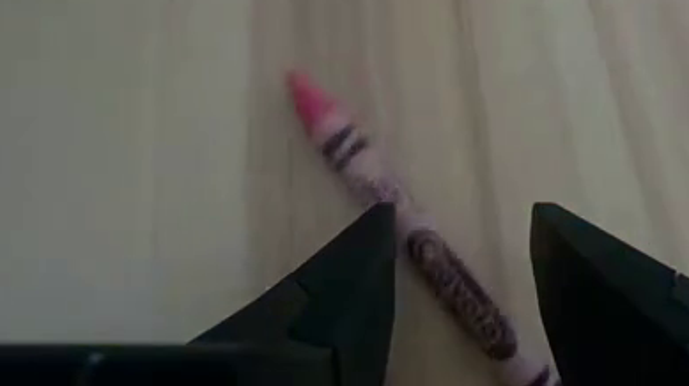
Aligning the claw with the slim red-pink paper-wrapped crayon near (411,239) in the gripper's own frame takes 1.1 centimetres left and 0.8 centimetres down.
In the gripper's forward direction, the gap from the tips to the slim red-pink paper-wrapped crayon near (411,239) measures 0.7 centimetres.
